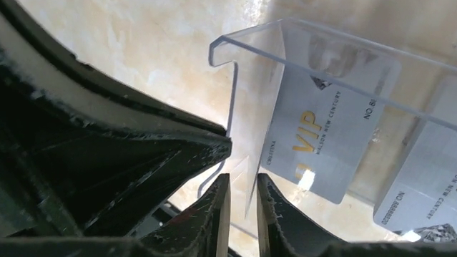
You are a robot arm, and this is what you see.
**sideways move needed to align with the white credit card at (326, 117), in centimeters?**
right 4.2 cm

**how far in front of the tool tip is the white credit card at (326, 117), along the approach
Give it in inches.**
1.1 in

